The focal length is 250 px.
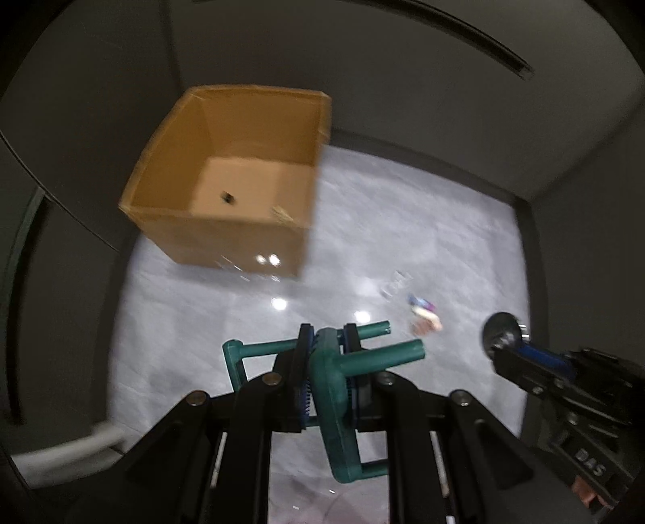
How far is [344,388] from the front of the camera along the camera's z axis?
79 mm

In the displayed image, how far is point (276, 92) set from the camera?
367 mm

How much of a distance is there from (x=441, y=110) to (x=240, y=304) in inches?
21.90

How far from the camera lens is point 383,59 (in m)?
0.313

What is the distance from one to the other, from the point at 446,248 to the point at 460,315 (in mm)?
165

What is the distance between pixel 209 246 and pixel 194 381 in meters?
0.257

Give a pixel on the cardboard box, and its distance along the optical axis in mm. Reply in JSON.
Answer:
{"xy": [242, 173], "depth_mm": 522}

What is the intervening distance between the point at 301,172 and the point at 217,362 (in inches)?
17.51

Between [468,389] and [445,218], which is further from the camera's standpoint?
[445,218]

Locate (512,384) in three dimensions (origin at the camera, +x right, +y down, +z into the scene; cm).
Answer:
(50.8, 32.3, 47.1)

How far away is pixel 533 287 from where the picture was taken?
532mm

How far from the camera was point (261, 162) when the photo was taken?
540mm

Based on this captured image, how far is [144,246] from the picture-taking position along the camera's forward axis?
440 millimetres

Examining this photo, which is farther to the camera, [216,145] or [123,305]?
[216,145]

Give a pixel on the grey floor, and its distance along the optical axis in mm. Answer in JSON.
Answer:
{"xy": [423, 226], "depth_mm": 565}

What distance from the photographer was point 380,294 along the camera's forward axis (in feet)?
1.616

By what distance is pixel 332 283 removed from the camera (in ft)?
1.586

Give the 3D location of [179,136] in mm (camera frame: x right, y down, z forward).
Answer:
(-271, -241, 355)

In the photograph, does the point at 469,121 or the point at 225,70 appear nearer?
the point at 225,70
